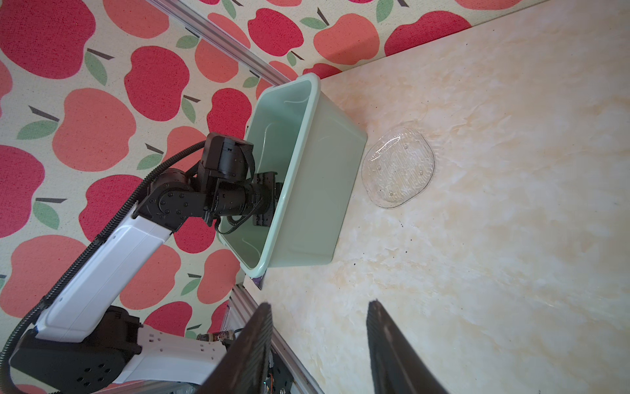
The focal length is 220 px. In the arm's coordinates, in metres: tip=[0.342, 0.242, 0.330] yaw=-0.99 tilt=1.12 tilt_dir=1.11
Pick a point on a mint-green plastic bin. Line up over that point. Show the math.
Mint-green plastic bin: at (309, 142)
Spot straight below the gripper: (486, 299)
Gap right in the picture ≈ -0.165 m
Gap up in the picture ≈ 0.235 m
Picture right, in the arm's axes = (cos(yaw), sin(yaw)) = (cos(-0.99), sin(-0.99)) = (0.549, -0.836)
Picture up, in the arm's axes = (-sin(yaw), cos(yaw)) = (0.836, 0.549)
Move = gap right × picture right + gap up × picture up = -0.165 × (0.549, -0.836) + 0.235 × (0.836, 0.549) = (0.106, 0.267) m
Target = tip + move = (0.342, 0.242) + (0.106, 0.267) = (0.448, 0.509) m
Length of the move = √(0.106² + 0.267²) = 0.287 m
Lined up to begin with (within 0.02 m)? 0.287 ≥ 0.02, so no
